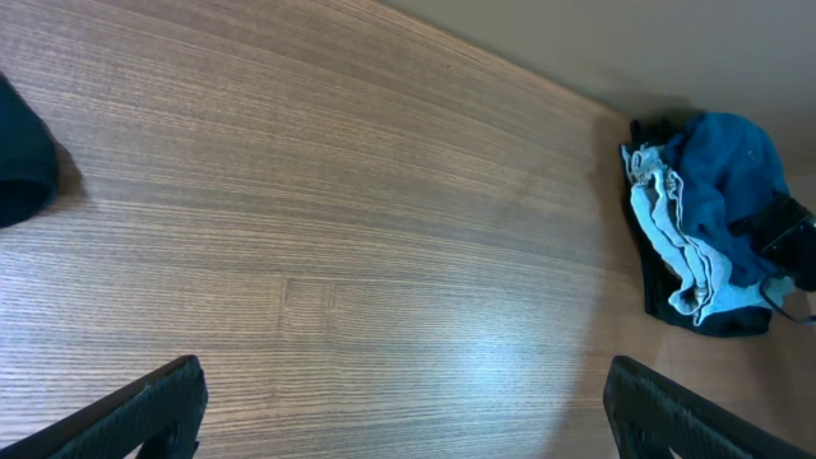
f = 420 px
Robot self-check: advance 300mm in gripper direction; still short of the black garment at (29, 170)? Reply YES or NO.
NO

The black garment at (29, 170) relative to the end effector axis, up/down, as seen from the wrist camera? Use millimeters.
5mm up

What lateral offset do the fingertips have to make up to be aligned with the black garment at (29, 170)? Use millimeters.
200mm left

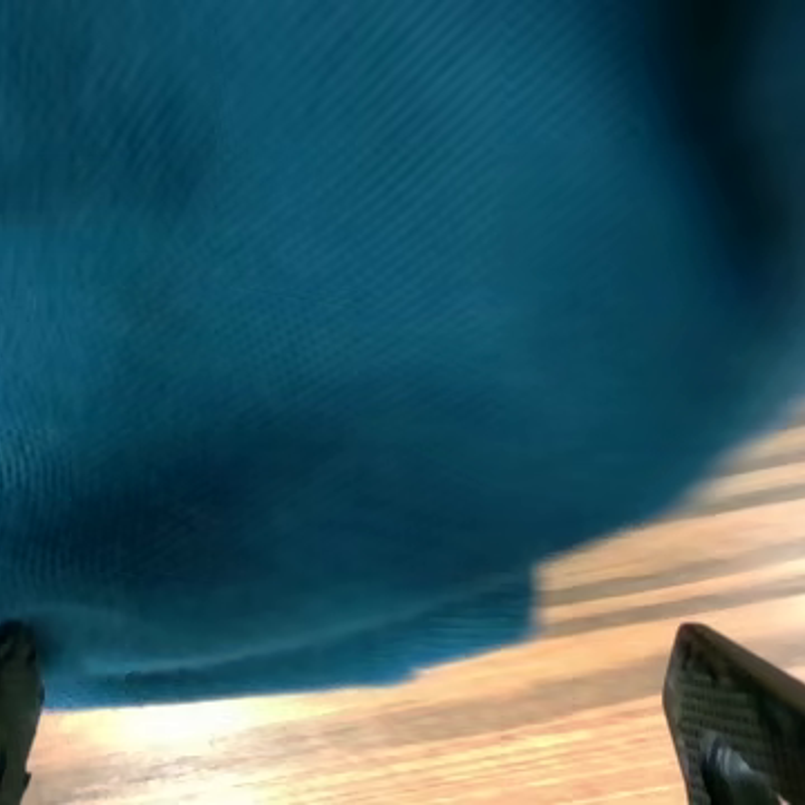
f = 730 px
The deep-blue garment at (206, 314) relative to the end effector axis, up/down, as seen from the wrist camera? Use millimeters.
42mm up

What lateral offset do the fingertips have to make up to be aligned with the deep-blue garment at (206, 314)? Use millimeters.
18mm left

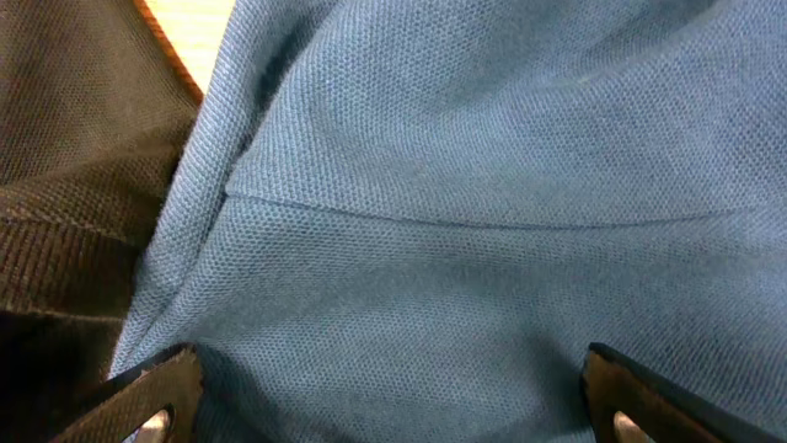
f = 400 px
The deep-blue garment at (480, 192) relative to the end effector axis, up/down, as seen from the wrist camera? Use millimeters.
34mm up

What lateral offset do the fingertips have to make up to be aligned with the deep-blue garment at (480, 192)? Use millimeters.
23mm right

